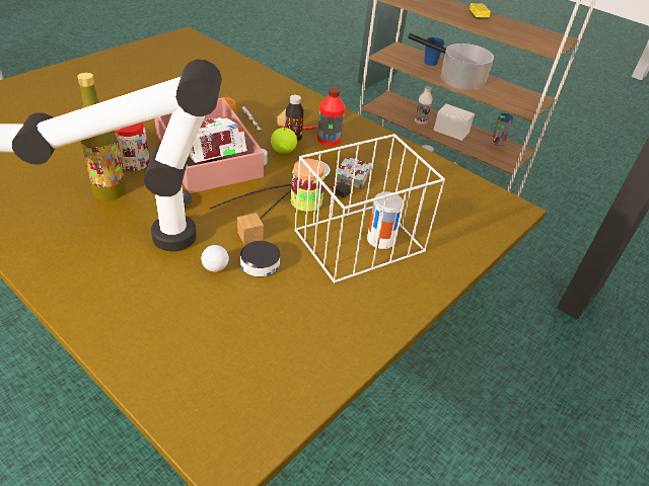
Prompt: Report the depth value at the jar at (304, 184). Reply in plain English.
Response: 133 centimetres, roughly.

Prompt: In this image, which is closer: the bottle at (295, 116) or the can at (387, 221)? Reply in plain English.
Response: The can, I think.

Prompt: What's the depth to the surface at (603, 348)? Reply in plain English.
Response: Its depth is about 206 centimetres.

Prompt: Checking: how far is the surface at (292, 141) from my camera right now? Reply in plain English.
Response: I'd estimate 154 centimetres.

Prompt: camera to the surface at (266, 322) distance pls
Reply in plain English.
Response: 113 centimetres from the camera.

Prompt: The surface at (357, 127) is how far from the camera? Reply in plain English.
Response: Its depth is about 171 centimetres.

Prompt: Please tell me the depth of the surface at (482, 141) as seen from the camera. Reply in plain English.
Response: About 256 centimetres from the camera.

